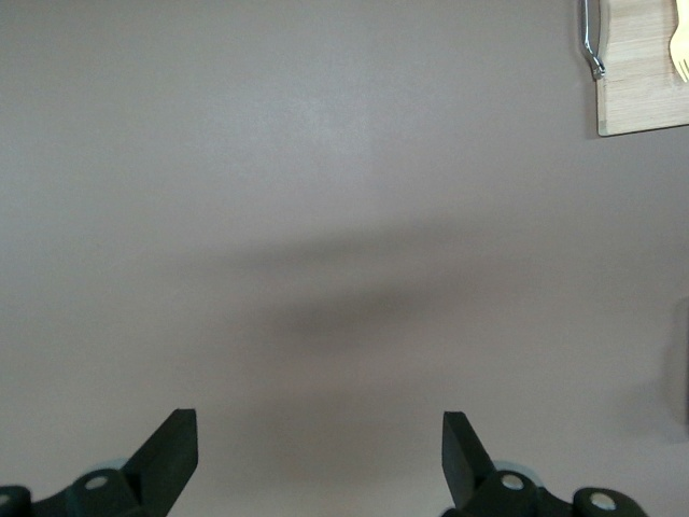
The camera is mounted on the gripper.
Which one is deeper in the image, the spot at 473,145 or the spot at 668,469?
Options: the spot at 473,145 | the spot at 668,469
the spot at 668,469
Which one is deeper in the image, the spot at 440,435 or the spot at 537,158?
Options: the spot at 537,158 | the spot at 440,435
the spot at 440,435
Say how far the spot at 537,158 is from the spot at 473,145.
Options: 3 in | 26 in | 6 in | 13 in
3 in
Quick one: depth of the spot at 202,75?
Options: 32 in | 17 in
17 in
